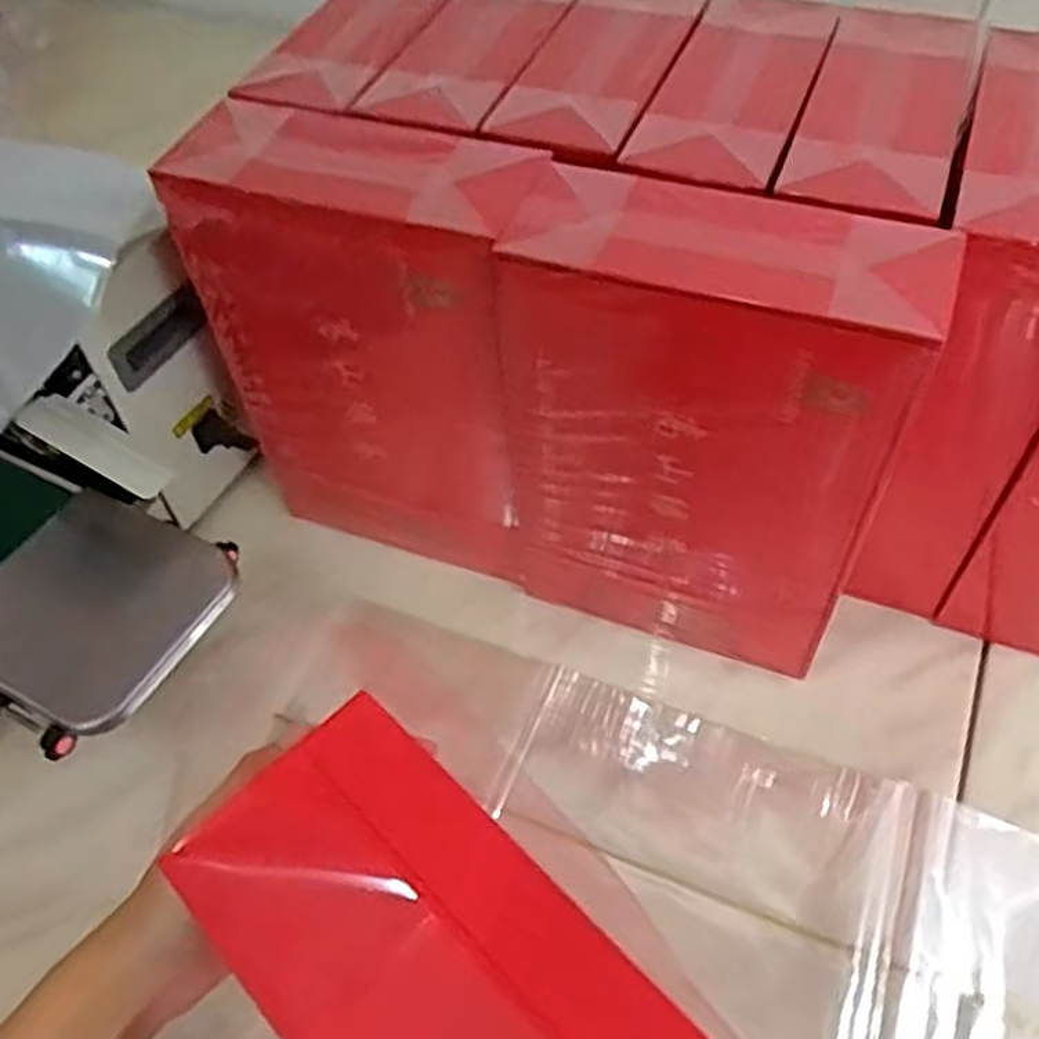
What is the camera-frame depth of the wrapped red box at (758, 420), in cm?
64.3
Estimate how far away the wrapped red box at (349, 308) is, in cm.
70.0
